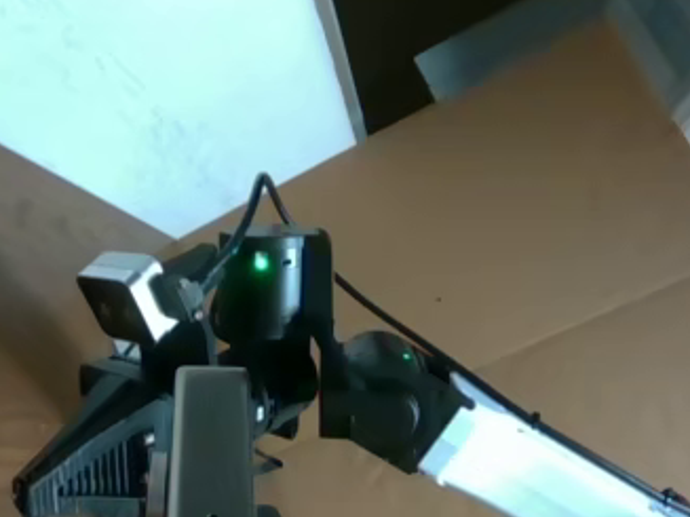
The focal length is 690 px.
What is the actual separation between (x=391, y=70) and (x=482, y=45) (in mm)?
146

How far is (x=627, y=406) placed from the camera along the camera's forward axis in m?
1.016

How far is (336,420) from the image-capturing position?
39.8 cm

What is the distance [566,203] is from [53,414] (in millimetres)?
791

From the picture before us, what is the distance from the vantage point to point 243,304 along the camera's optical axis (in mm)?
393

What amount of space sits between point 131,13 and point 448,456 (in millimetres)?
471

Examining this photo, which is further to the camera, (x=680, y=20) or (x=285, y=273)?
(x=680, y=20)

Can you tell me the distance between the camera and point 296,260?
1.310ft

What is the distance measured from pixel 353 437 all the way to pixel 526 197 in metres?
0.751

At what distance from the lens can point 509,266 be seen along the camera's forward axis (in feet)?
3.517

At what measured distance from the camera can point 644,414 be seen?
1.010m

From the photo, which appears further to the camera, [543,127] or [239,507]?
[543,127]

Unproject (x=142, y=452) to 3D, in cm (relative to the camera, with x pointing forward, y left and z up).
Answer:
(32.2, 9.9, -9.6)

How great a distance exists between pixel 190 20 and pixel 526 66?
2.008 feet

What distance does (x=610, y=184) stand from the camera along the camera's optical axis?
1.058 m

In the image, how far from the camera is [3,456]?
455 millimetres

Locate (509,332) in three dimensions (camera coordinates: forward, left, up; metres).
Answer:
(1.058, -0.234, -0.110)

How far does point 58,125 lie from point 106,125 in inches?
2.48

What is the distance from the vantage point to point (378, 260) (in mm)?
1116

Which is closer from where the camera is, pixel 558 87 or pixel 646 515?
pixel 646 515

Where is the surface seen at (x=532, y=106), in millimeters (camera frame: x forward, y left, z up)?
(1099, -271, 224)

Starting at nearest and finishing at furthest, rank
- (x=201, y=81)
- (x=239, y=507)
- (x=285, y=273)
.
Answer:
(x=239, y=507) < (x=285, y=273) < (x=201, y=81)

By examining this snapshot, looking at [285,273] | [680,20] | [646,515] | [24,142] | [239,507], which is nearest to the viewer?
[239,507]
